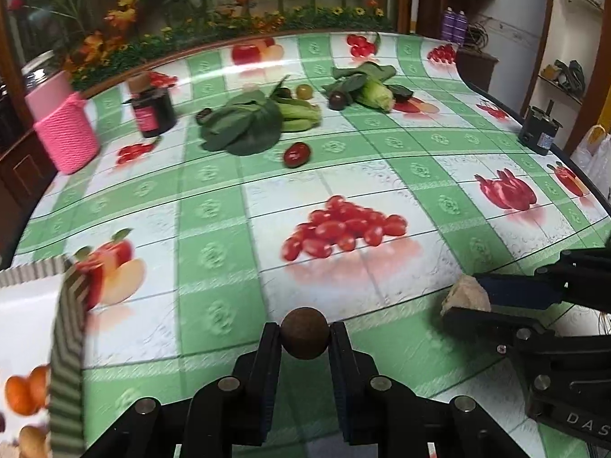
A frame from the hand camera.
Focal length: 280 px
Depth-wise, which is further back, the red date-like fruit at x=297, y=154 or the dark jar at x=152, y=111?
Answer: Looks like the dark jar.
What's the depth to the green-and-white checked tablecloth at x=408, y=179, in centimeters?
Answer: Roughly 23.2 centimeters.
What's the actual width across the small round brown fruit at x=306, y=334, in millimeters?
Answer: Around 21 millimeters across.
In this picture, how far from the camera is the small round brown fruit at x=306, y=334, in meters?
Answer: The camera is 0.110 meters from the small round brown fruit at x=306, y=334.
